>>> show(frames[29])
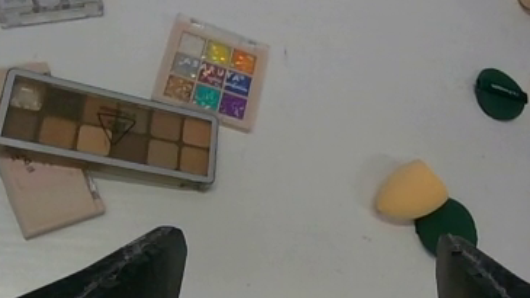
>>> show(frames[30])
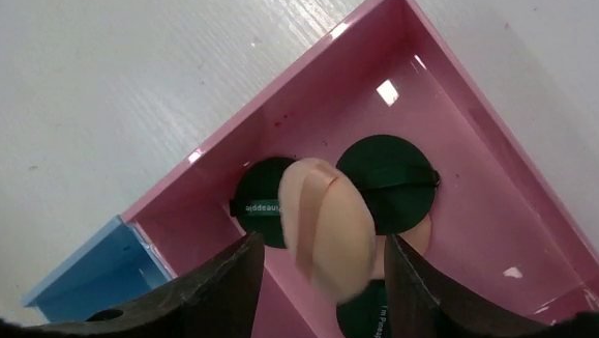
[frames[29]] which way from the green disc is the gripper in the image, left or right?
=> left
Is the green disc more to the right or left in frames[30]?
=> right
